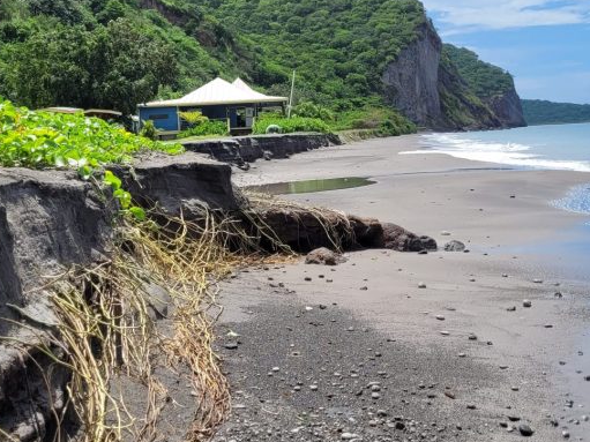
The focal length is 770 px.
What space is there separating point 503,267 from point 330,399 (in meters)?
5.51

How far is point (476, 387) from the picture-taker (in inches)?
228

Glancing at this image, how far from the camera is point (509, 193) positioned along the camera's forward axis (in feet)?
64.8

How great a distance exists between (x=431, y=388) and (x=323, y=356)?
0.96m

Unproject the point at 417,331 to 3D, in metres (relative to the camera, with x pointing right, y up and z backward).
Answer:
(1.11, -1.00, -7.10)

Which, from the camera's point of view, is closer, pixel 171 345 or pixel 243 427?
pixel 243 427

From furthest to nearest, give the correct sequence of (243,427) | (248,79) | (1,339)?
(248,79) → (243,427) → (1,339)

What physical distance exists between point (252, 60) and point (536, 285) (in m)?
67.1

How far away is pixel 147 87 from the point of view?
35.3 meters

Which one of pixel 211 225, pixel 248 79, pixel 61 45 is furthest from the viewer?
pixel 248 79

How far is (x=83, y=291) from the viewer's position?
5493 mm

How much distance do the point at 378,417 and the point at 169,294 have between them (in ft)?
8.76

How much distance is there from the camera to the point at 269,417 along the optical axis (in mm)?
5098

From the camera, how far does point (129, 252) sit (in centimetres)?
737

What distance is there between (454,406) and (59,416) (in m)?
2.61

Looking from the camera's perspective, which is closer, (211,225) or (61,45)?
(211,225)

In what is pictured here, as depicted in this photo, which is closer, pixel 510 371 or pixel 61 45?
pixel 510 371

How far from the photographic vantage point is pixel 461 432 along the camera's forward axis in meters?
4.99

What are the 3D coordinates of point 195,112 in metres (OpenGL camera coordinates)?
(-5.26, 5.76, -40.72)

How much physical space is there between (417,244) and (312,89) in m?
67.3

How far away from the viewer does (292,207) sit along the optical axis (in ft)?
36.1

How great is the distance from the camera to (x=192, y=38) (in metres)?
65.7

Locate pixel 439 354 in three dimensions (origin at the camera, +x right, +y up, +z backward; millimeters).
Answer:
(1189, -1100, -6460)
